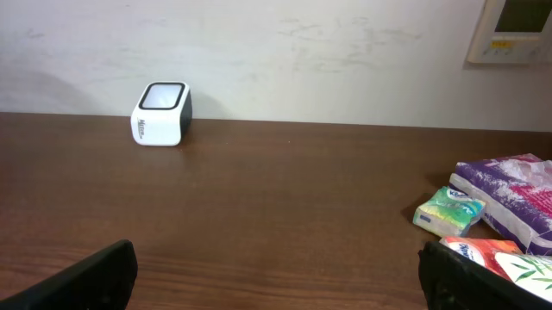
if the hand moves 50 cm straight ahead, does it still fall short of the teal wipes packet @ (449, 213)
No.
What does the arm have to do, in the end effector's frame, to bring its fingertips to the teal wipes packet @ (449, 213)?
Right by 0.200 m / down by 0.123 m / forward by 0.190 m.
